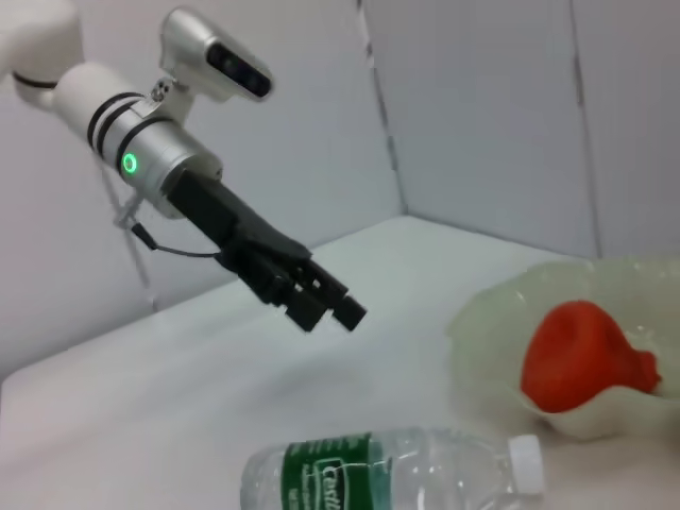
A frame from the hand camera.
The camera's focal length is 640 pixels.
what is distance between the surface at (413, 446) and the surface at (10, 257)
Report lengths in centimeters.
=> I get 64.1 cm.
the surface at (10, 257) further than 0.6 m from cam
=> Yes
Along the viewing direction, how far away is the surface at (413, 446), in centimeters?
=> The camera is 38.5 cm from the surface at (413, 446).
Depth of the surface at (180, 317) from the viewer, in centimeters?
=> Its depth is about 83.6 cm.
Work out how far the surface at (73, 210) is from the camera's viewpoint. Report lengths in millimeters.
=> The depth is 834 mm.
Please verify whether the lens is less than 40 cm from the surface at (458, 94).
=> No
